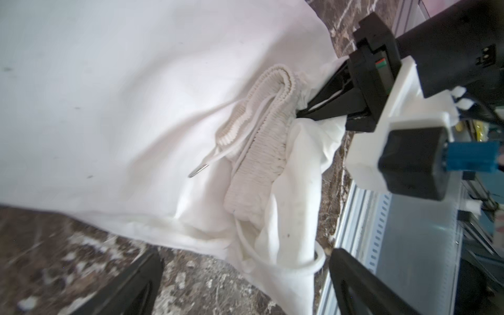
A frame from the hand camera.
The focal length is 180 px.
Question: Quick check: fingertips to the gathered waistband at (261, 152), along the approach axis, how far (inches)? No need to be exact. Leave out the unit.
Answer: 4

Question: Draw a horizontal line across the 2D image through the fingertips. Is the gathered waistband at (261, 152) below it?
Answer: No.

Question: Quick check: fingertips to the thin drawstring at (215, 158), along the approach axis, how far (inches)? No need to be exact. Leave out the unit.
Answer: 4

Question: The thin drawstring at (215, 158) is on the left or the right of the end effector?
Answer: left

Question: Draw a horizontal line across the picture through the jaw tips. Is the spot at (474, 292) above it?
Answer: No.

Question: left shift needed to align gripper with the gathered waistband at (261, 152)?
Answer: No.

